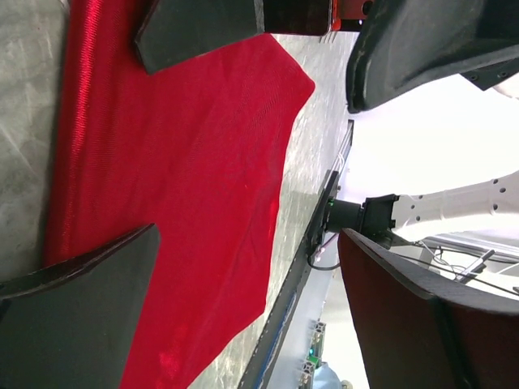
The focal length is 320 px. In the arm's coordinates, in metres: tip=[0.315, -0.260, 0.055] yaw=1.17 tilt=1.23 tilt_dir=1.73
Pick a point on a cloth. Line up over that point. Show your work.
Cloth: at (177, 149)
Where the gripper would land: (170, 218)
Gap right in the image ≈ 0.008 m
Gap up in the image ≈ 0.035 m
Image right, in the arm's axes = (cos(yaw), sin(yaw)) = (cos(1.17), sin(1.17)) = (0.390, 0.921)
Image up, in the arm's axes = (-sin(yaw), cos(yaw)) = (-0.921, 0.390)
Move = gap right × image right + gap up × image up = 0.008 × (0.390, 0.921) + 0.035 × (-0.921, 0.390) = (-0.029, 0.021) m
New position = tip + move = (0.315, -0.260) + (-0.029, 0.021) = (0.286, -0.239) m
Distance to move = √((-0.029)² + 0.021²) = 0.036 m
Lined up before moving (within 0.02 m)? 0.036 ≥ 0.02, so no
